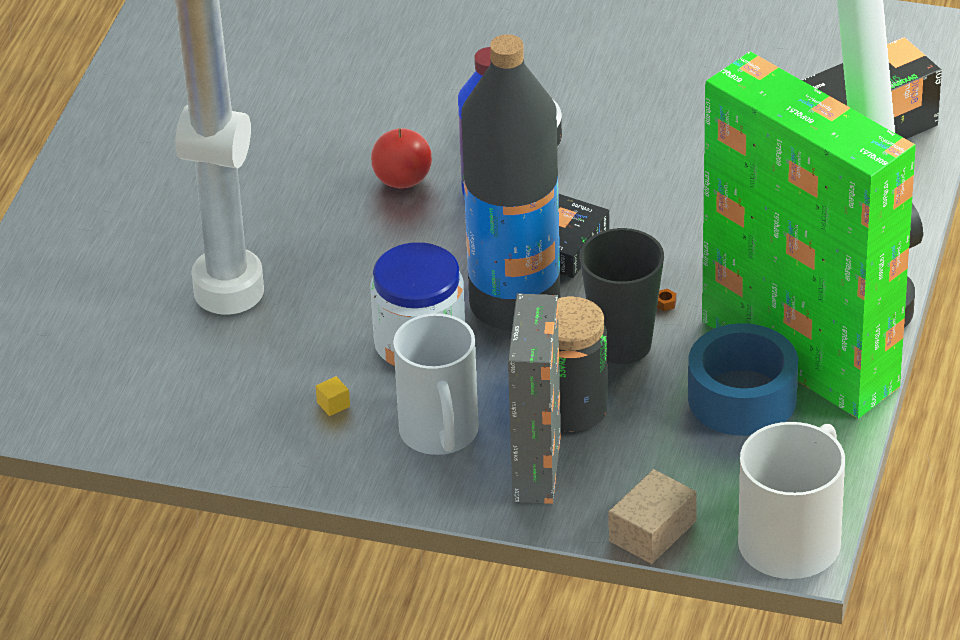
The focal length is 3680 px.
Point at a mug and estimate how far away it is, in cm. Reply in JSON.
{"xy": [436, 383], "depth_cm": 332.9}
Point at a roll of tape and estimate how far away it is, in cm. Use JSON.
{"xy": [747, 356], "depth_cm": 344.9}
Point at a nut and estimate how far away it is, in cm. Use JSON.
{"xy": [668, 301], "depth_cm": 352.1}
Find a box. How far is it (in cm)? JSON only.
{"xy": [807, 228], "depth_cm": 331.6}
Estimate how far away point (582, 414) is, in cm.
338.5
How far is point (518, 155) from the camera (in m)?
3.368
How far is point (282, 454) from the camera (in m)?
3.396
